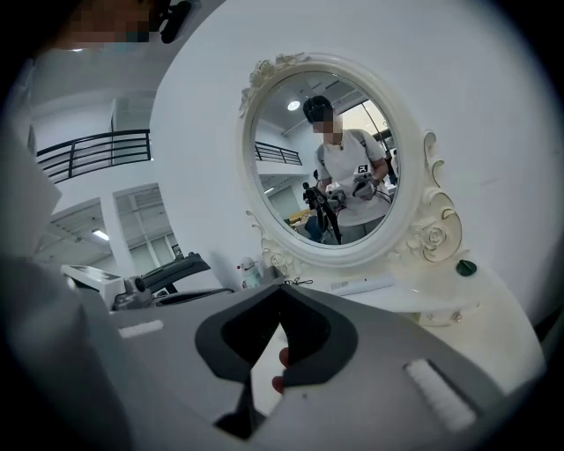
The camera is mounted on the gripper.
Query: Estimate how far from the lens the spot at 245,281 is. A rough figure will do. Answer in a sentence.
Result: The range from the camera to the spot at 245,281 is 59 cm.
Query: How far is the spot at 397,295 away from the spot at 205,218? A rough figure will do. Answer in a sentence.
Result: Measured in 3D, the distance from the spot at 397,295 to the spot at 205,218 is 100 cm.
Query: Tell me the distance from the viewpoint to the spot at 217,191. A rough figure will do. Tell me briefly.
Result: The camera depth at the spot at 217,191 is 65 cm.
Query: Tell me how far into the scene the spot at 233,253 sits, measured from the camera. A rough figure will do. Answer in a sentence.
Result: The distance between the lens and the spot at 233,253 is 75 cm.
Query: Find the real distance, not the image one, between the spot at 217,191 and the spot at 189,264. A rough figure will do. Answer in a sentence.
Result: Measured in 3D, the distance from the spot at 217,191 to the spot at 189,264 is 44 cm.
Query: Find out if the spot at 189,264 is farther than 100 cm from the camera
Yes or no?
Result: no
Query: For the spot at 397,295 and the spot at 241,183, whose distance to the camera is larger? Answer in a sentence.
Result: Of the two, the spot at 397,295 and the spot at 241,183, the farther is the spot at 241,183.
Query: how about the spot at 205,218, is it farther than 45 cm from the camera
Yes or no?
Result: yes
